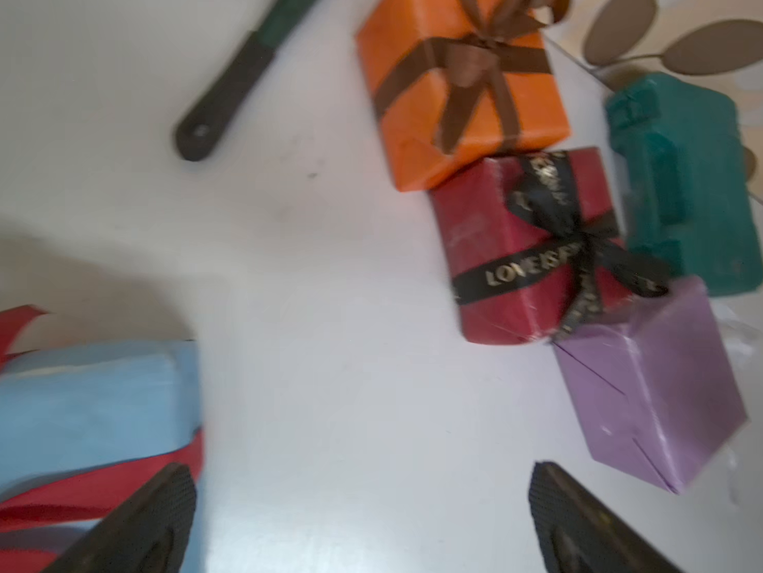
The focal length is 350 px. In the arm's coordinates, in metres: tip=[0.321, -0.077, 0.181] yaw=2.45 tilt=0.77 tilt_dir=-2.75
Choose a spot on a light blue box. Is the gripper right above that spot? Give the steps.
Light blue box: pixel (82, 405)
Going straight down, the gripper lands at: (264, 404)
Error right in the picture: about -0.087 m
Error up in the picture: about 0.012 m
Picture right, in the arm's axes = (cos(yaw), sin(yaw)) = (cos(2.45), sin(2.45)) = (-0.770, 0.638)
Picture up, in the arm's axes = (-sin(yaw), cos(yaw)) = (-0.638, -0.770)
Move = error right * picture right + error up * picture up = -0.087 * (-0.770, 0.638) + 0.012 * (-0.638, -0.770) = (0.059, -0.065) m
Target = tip + move = (0.321, -0.077) + (0.059, -0.065) = (0.380, -0.142) m
Distance to move = sqrt(0.059^2 + (-0.065)^2) = 0.088 m
Lined up (within 0.02 m)? 0.088 >= 0.02, so no
